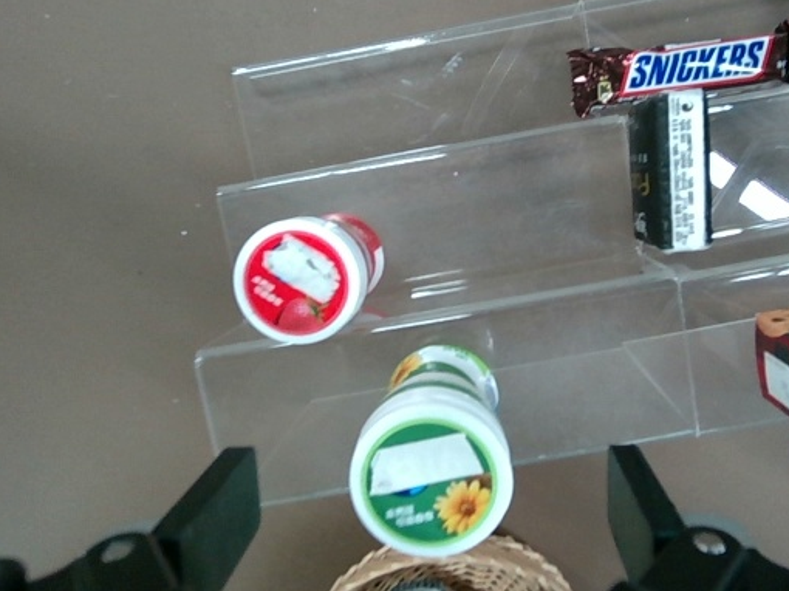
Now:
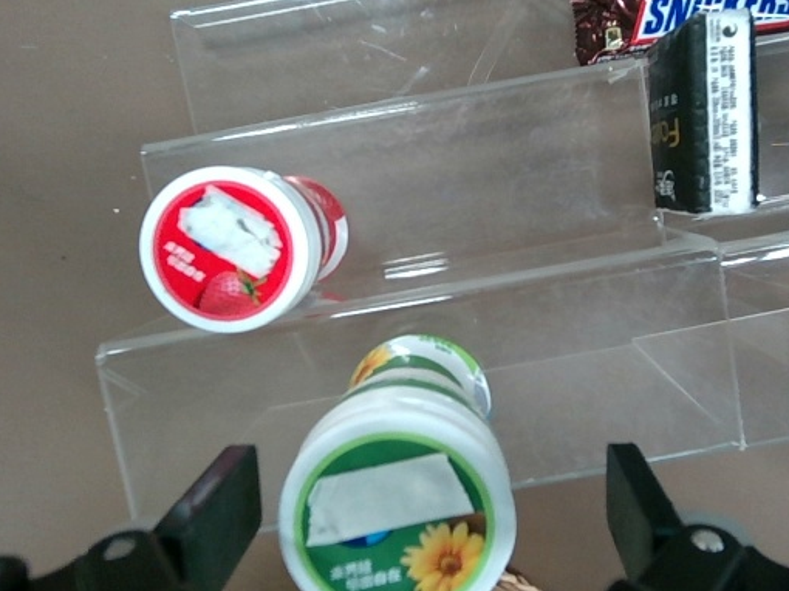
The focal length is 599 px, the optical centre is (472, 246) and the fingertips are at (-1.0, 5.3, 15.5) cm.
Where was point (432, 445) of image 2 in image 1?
[455, 427]
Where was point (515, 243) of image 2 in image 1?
[520, 267]
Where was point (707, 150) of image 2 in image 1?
[670, 200]
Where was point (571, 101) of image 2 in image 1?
[566, 150]
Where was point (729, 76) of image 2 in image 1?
[687, 142]
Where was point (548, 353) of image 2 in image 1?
[544, 357]
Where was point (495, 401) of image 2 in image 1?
[502, 396]
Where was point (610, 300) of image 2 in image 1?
[592, 319]
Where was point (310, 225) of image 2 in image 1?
[360, 262]
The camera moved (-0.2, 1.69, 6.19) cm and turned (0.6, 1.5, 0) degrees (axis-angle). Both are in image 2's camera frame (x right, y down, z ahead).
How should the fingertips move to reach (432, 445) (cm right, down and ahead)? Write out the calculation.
In image 1: (455, 427)
Lens distortion: small
Corrected for the turn = (455, 427) rotated by (-0.6, -1.5, 0) degrees = (439, 434)
Shift in y = 434 - 445 = -11 px
Pixels from centre = 434 - 246 = 188 px
Depth = (focal length * move down - pixels from centre * move ahead) / shift = (599 * 1.69 - 188 * 6.19) / (-11) = (1012.31 - 1163.72) / (-11) = -151.41 / (-11) = 13.8 cm
Right of the camera = (x - centre x) * depth / focal length = (432 - 472) * 13.8 / 599 = -0.9 cm
Down from the camera = (y - centre y) * depth / focal length = (445 - 246) * 13.8 / 599 = 4.6 cm
Offset = (right, down, depth) - fingertips = (-0.9, 4.6, 13.8) - (-1.0, 5.3, 15.5) = (0.1, -0.7, -1.7) cm
Between the fingers? maybe
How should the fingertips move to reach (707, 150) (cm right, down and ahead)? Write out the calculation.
In image 1: (670, 200)
Lens distortion: small
Corrected for the turn = (670, 200) rotated by (-0.6, -1.5, 0) degrees = (653, 207)
Shift in y = 207 - 150 = 57 px
Pixels from centre = 207 - 246 = -39 px
Depth = (focal length * move down - pixels from centre * move ahead) / shift = (599 * 1.69 - (-39) * 6.19) / 57 = (1012.31 - (-241.41)) / 57 = 1253.72 / 57 = 22.0 cm
Right of the camera = (x - centre x) * depth / focal length = (707 - 472) * 22.0 / 599 = 8.6 cm
Down from the camera = (y - centre y) * depth / focal length = (150 - 246) * 22.0 / 599 = -3.5 cm
Offset = (right, down, depth) - fingertips = (8.6, -3.5, 22.0) - (-1.0, 5.3, 15.5) = (9.6, -8.8, 6.5) cm
Between the fingers? no
